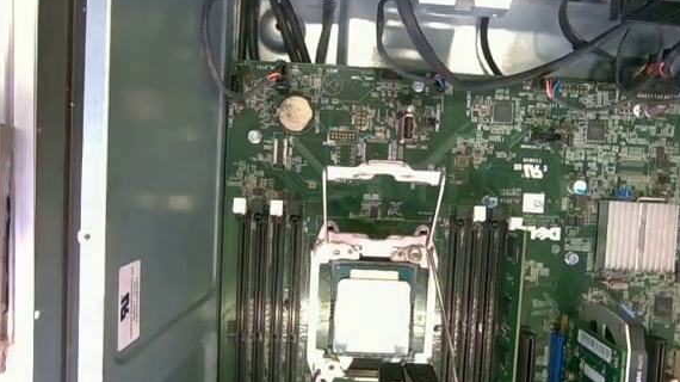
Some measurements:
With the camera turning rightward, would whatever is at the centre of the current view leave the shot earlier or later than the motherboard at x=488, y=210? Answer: Earlier.
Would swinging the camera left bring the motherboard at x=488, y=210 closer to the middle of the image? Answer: No.
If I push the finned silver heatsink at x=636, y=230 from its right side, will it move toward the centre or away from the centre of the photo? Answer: Toward the centre.
